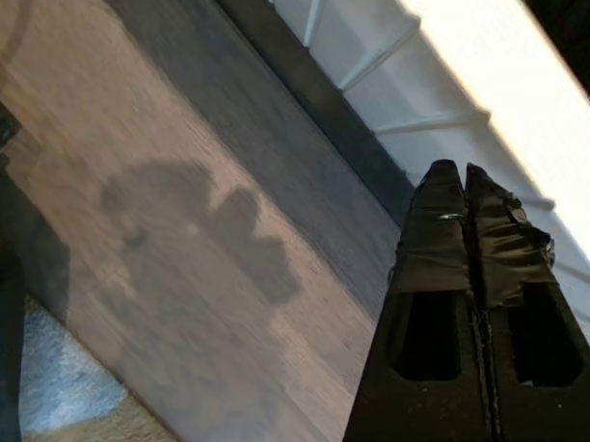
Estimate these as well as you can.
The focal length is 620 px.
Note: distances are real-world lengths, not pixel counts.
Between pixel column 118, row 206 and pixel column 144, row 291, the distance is 7.0 cm.
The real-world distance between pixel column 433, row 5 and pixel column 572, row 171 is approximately 4.1 cm.
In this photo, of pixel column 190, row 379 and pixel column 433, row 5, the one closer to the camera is pixel column 433, row 5.
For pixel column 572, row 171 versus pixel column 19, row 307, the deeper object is pixel column 19, row 307.
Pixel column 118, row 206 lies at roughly 51.7 cm from the camera.
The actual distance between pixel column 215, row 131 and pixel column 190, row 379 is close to 20.5 cm.
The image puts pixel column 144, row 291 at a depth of 52.5 cm.
